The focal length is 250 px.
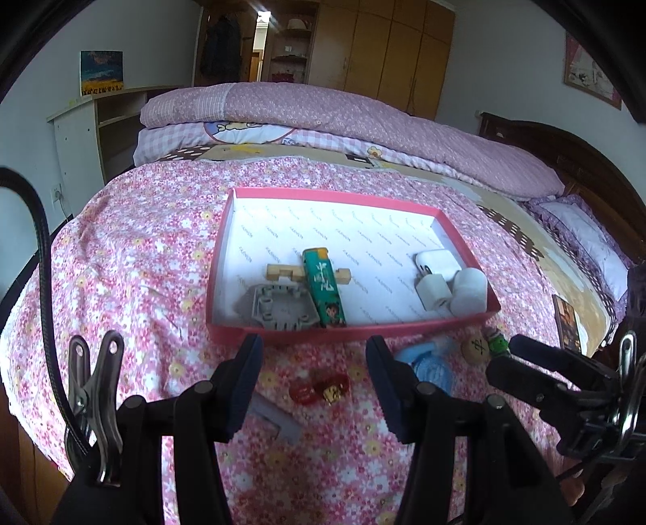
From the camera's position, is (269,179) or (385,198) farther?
(269,179)

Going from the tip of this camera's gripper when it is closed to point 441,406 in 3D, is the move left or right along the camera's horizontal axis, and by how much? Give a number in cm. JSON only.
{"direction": "right", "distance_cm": 4.2}

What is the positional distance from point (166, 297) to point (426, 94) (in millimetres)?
3284

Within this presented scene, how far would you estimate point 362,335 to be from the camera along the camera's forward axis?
18.2 centimetres

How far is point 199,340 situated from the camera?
0.573 feet

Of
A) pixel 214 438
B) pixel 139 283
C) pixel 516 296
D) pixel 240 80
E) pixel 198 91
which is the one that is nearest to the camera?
pixel 214 438

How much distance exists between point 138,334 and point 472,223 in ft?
1.89

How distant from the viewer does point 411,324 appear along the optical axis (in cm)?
17.8

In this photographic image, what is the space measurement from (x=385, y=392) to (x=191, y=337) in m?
0.15

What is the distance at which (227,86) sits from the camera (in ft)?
1.93

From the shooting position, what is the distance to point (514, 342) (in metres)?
0.15

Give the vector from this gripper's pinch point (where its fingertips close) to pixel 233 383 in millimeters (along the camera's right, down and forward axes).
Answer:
(-27, 3, -52)

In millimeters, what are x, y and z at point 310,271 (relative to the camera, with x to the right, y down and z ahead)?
(-2, -4, 207)

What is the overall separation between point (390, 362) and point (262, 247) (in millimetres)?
183

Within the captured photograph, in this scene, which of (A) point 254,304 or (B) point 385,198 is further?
(B) point 385,198

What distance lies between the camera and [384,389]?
86 millimetres

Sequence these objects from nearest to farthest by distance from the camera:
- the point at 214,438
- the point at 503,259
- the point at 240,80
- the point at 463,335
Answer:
the point at 214,438 < the point at 463,335 < the point at 503,259 < the point at 240,80

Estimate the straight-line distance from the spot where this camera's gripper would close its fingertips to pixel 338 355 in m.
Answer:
0.07

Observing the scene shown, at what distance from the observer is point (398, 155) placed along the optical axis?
2.355 feet

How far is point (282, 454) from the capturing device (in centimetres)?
13.2

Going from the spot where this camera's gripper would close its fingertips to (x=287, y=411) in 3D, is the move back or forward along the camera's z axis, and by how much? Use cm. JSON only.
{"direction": "forward", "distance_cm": 2.3}

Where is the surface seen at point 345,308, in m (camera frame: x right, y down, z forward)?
(0.029, 0.028, 0.215)

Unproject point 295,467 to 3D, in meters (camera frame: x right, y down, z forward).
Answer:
(-0.011, 0.126, 0.127)

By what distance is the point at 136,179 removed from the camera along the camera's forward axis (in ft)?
1.10

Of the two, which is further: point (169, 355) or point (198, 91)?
point (198, 91)

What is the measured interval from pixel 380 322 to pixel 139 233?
26.9 cm

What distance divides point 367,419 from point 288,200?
0.24 m
